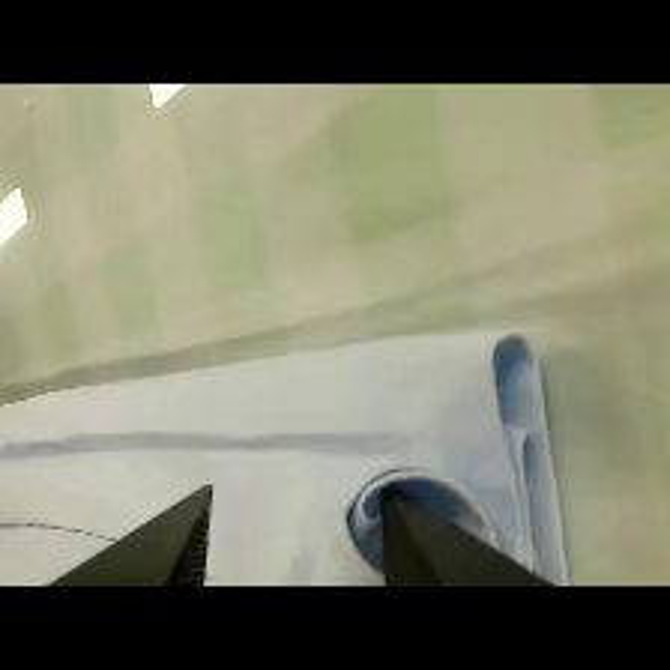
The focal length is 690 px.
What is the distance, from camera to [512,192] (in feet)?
0.569

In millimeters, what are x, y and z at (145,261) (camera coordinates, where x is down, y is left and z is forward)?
(-49, 64, 301)

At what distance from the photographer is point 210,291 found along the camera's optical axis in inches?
10.63

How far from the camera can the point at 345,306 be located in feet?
0.724

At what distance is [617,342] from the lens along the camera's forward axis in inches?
6.37

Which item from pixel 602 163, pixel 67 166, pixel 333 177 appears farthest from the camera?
pixel 67 166

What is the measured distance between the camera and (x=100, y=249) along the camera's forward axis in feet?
1.072

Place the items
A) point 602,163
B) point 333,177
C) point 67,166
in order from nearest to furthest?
point 602,163, point 333,177, point 67,166

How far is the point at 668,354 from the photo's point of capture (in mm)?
154

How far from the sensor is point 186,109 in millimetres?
263

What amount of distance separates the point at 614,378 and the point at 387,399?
64 mm

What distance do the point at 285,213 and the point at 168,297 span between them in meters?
0.080

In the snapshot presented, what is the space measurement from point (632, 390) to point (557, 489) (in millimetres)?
34

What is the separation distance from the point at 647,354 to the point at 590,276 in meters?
0.022

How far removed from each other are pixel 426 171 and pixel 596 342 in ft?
0.216

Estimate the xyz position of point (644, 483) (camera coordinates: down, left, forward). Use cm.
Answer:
(2.6, -8.4, 16.4)

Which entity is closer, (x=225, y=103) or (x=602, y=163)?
(x=602, y=163)

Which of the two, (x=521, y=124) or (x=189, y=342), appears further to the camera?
(x=189, y=342)

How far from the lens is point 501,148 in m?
0.173

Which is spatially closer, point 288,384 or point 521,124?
point 521,124

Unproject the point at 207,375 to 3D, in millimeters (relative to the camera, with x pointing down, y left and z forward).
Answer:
(1, 33, 270)

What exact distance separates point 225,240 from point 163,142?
5.5 cm

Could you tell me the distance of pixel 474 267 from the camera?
0.185 meters
